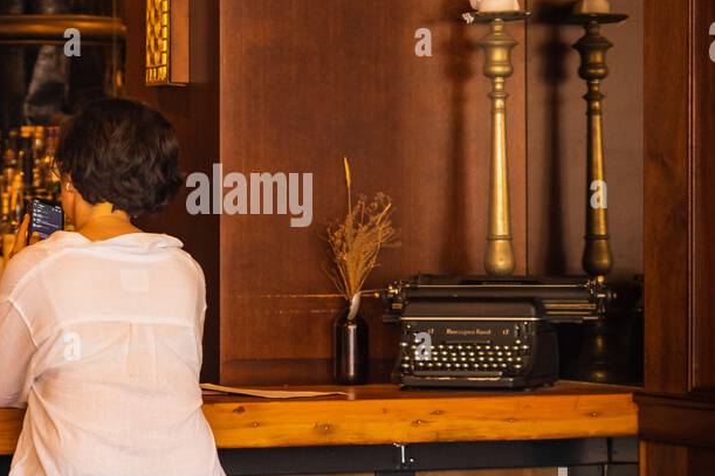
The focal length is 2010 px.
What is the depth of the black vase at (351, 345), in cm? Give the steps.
Edges: (345, 312), (345, 386)
Real size ≈ 17.2 cm
Size in pixels = 386 - 312 = 74 px
Depth = focal length · real size / size in pixels = 2010 · 17.2 / 74 = 467.2 cm
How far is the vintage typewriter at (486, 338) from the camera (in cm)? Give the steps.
Edges: (397, 345), (557, 344)
Real size ≈ 35.2 cm
Size in pixels = √((557 - 397)² + (345 - 344)²) = 160 px
Depth = focal length · real size / size in pixels = 2010 · 35.2 / 160 = 442.2 cm
